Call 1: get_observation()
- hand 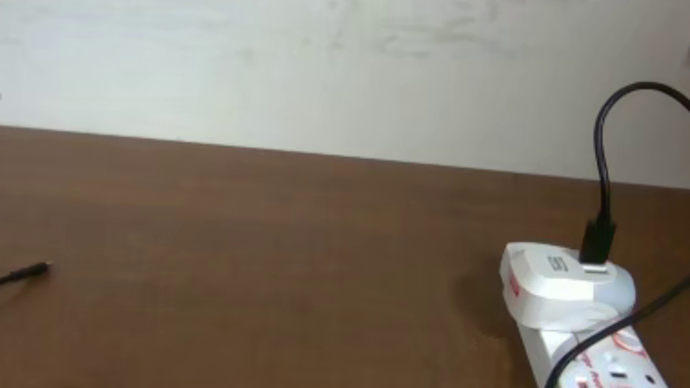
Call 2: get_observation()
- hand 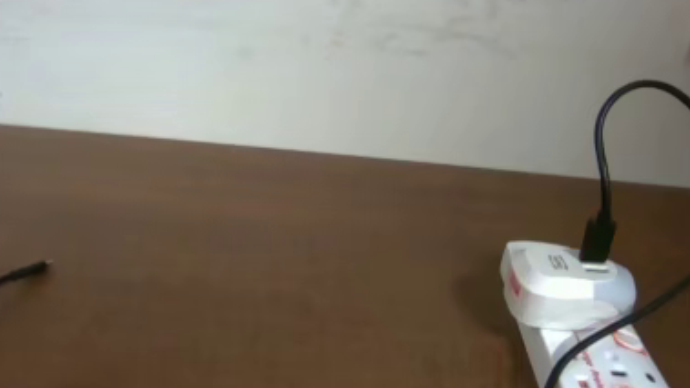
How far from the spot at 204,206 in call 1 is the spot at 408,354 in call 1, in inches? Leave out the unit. 9
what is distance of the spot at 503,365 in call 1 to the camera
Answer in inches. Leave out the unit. 15
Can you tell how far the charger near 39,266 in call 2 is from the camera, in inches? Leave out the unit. 16
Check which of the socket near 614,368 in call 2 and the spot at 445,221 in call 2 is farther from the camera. spot at 445,221 in call 2
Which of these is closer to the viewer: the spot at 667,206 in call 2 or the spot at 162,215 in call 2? spot at 162,215 in call 2
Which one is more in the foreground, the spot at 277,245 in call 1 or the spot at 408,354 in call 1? spot at 408,354 in call 1
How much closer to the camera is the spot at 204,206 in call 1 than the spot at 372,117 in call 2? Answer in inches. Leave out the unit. 4
